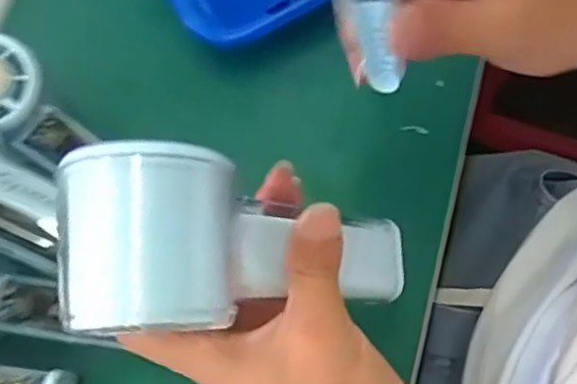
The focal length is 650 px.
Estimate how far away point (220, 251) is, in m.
0.23
